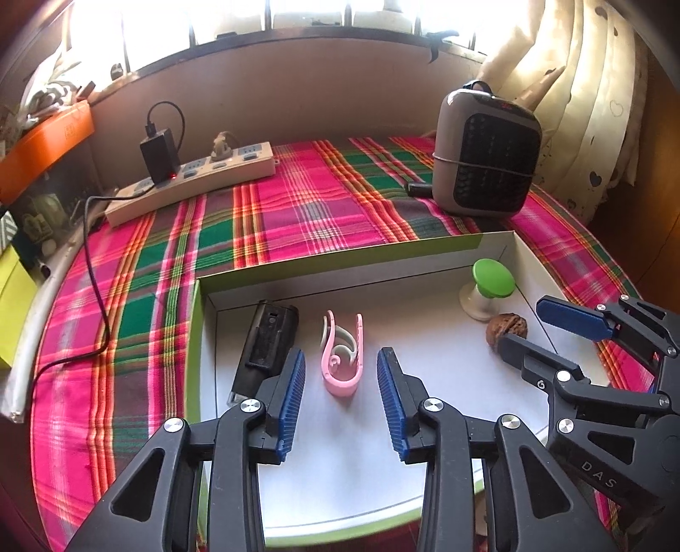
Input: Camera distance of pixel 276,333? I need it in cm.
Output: Pixel 276,333 sits about 13.7 centimeters away.
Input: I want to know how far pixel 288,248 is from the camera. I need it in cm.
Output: Maybe 21.1 centimeters.
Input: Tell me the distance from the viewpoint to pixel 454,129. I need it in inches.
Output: The camera is 7.2 inches from pixel 454,129.
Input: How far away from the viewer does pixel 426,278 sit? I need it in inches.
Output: 7.5 inches or so.
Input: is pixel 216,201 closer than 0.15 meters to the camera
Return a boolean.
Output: false
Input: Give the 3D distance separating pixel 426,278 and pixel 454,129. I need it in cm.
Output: About 13.6 centimeters.
